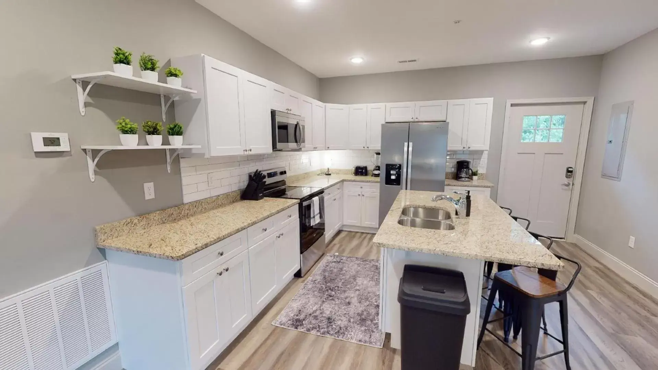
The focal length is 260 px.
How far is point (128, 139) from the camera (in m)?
1.58
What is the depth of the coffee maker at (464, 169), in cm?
423.8
